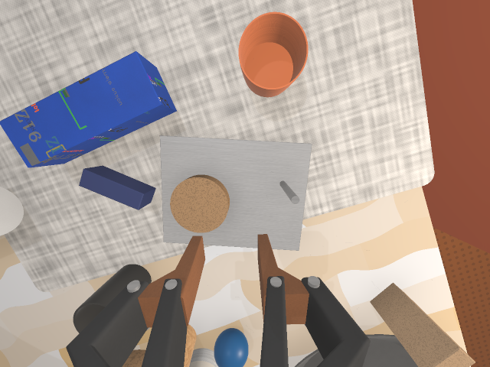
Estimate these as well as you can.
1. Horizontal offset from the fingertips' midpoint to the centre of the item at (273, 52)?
5.0 in.
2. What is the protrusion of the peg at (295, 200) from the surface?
2.1 in.
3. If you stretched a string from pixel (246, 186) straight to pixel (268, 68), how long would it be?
4.3 in.
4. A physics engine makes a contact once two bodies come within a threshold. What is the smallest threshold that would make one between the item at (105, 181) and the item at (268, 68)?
5.3 in.
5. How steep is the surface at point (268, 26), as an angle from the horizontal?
87°.
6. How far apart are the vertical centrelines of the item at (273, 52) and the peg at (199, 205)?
5.4 in.
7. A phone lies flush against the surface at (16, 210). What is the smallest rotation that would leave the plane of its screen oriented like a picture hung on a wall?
0°.
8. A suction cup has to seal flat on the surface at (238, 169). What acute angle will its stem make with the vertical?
0°.
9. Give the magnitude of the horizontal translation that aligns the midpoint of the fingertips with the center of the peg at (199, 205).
1.4 in.
